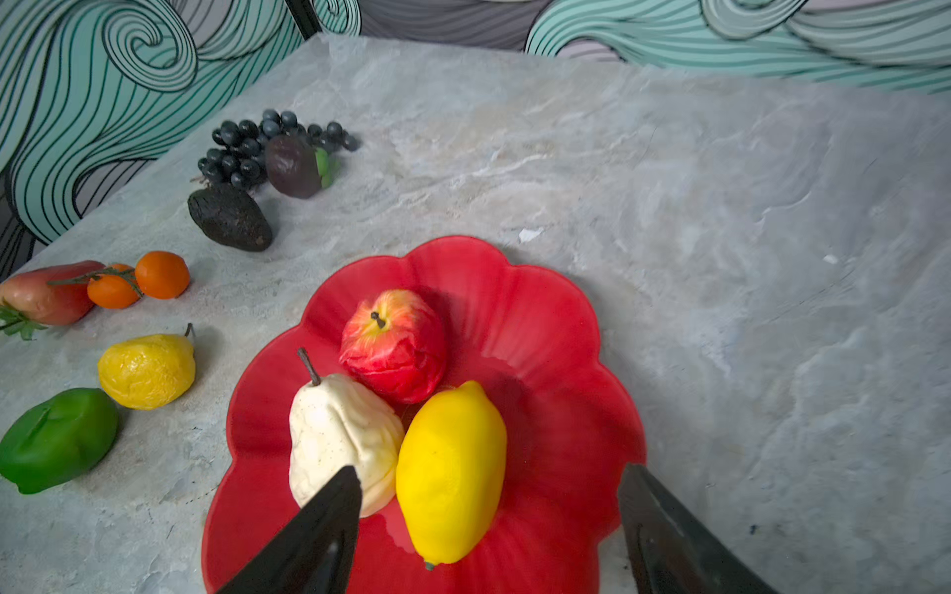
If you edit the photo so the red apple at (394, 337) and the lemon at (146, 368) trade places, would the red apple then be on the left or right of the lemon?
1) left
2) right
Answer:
1
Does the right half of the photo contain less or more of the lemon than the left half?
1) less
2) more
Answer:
1
